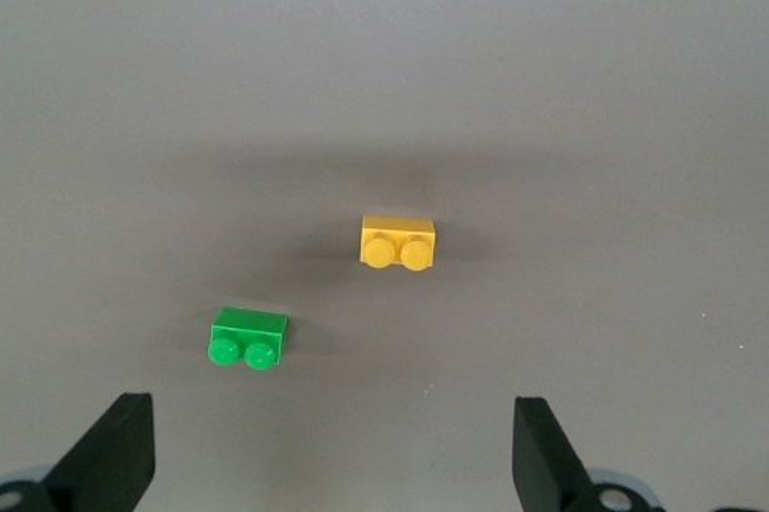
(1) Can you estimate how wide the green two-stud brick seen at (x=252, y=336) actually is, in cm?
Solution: About 6.2 centimeters across.
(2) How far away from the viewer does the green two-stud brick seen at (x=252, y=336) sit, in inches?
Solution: Depth: 21.1 inches.
